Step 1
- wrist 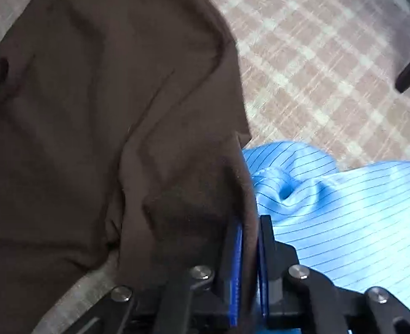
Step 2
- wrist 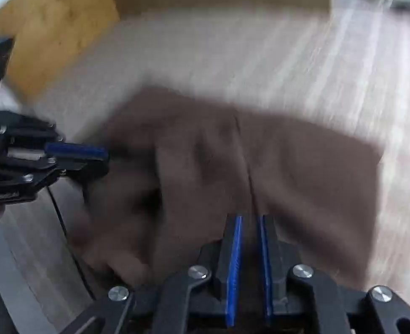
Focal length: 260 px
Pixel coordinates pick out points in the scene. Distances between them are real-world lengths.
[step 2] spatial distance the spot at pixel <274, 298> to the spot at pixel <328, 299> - 16 mm
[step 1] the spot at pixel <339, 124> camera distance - 192 mm
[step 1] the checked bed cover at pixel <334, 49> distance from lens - 204 mm
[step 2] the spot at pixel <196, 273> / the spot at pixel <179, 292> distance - 10 mm
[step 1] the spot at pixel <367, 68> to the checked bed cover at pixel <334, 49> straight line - 37 mm
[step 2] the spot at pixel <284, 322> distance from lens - 63 mm
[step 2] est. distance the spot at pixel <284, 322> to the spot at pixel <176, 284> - 33 mm
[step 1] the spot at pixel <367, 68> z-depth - 195 mm
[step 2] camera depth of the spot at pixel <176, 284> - 71 mm
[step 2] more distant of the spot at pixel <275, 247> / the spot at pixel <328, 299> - the spot at pixel <275, 247>
